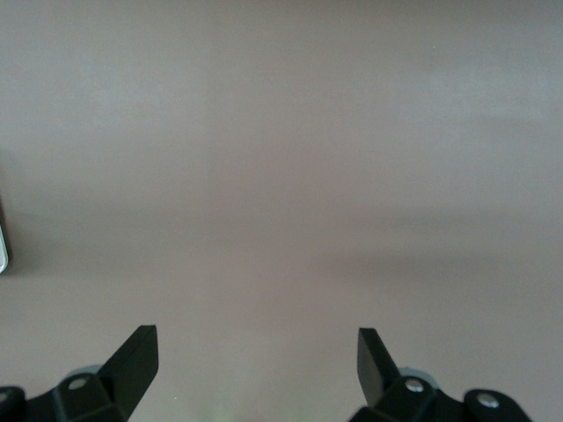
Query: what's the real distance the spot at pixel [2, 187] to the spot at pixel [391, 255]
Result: Just about 67.0 cm.
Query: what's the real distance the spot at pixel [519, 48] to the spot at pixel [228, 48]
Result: Just about 45.2 cm.
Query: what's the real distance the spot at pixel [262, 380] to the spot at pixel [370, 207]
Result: Just about 38.9 cm.
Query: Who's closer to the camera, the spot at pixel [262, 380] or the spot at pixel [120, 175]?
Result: That's the spot at pixel [120, 175].
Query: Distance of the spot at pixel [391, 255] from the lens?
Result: The camera is 59.9 cm from the spot at pixel [391, 255].
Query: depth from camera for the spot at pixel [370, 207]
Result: About 57.9 cm from the camera.
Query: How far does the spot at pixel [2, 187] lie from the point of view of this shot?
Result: The camera is 56.3 cm from the spot at pixel [2, 187].
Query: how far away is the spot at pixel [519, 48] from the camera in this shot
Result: Roughly 52.5 cm from the viewpoint.
